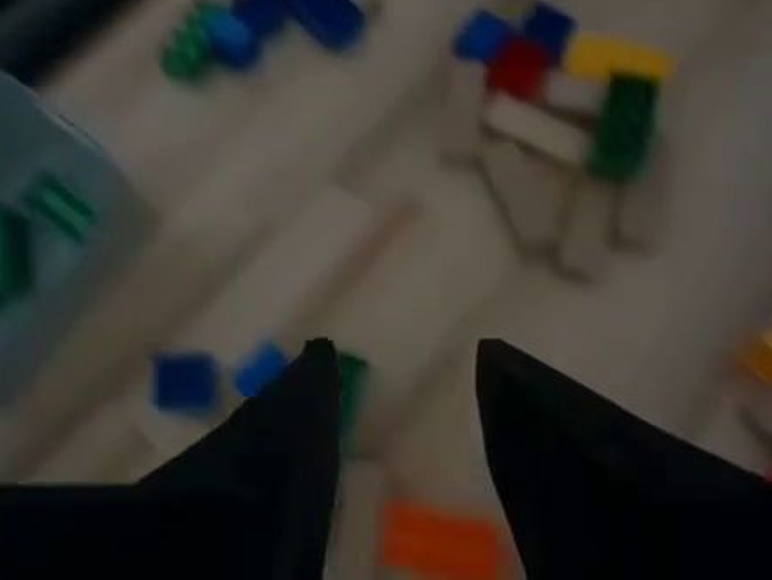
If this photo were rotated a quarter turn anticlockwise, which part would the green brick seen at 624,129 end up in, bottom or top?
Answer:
top
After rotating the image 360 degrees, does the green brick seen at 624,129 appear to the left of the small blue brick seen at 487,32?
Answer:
no
